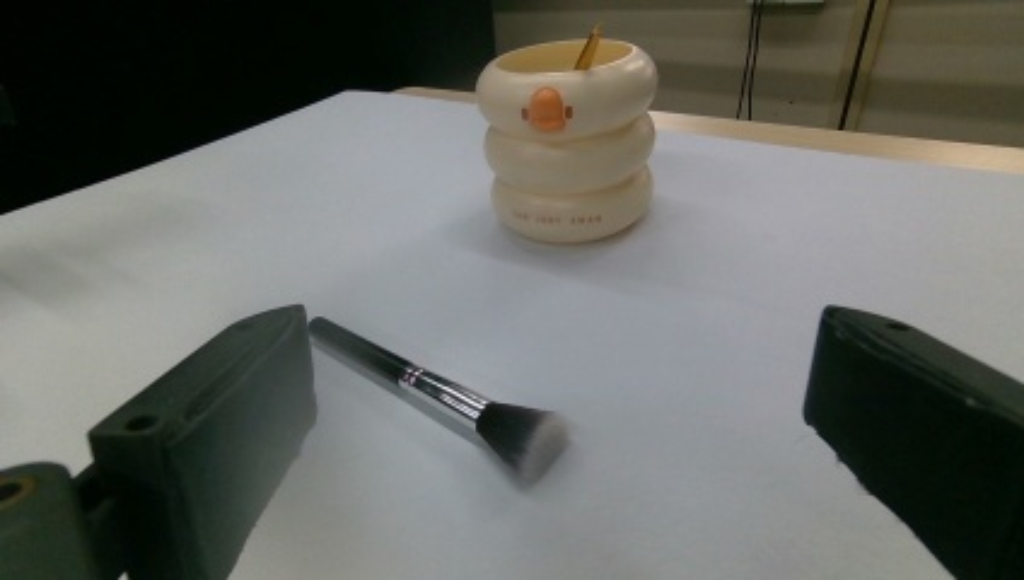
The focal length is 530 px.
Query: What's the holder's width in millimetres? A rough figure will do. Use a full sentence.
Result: Side to side, the width of the holder is about 95 mm.
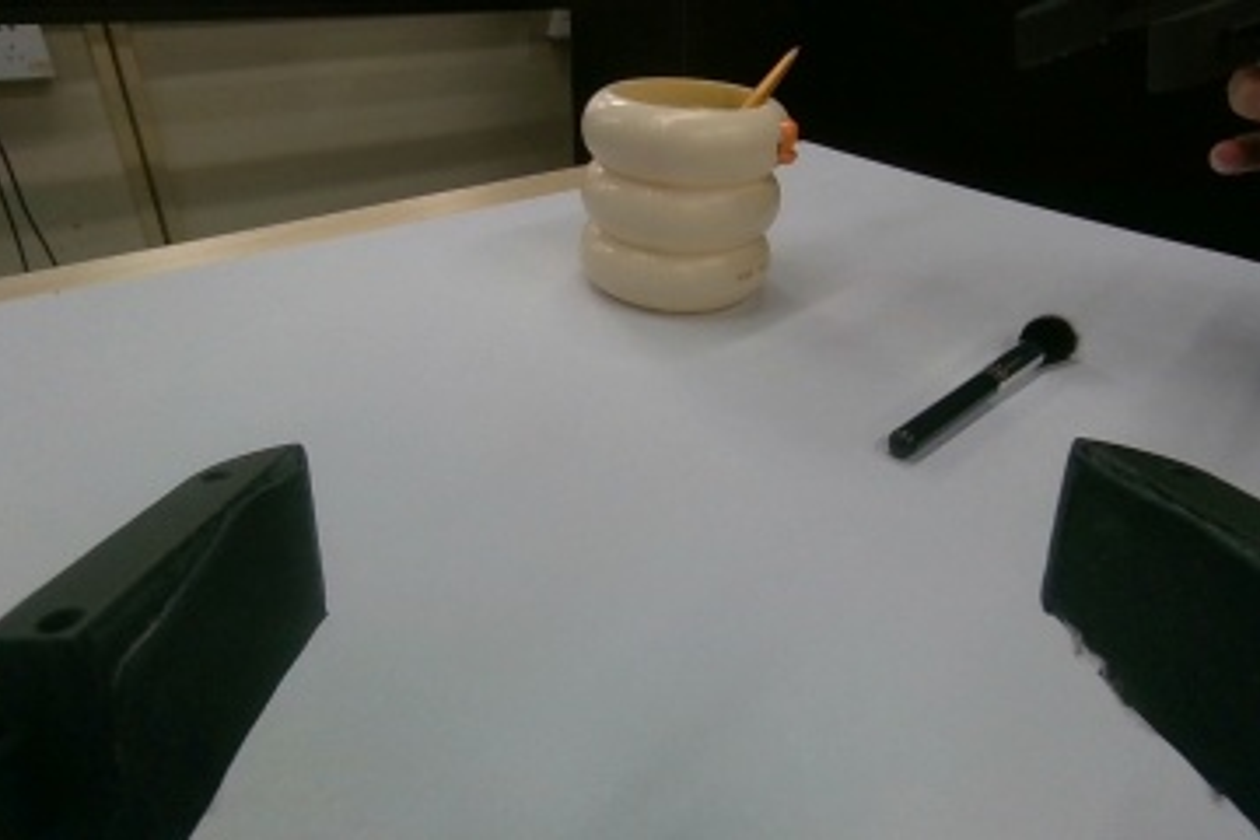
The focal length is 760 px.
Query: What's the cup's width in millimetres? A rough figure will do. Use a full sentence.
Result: Side to side, the width of the cup is about 96 mm.
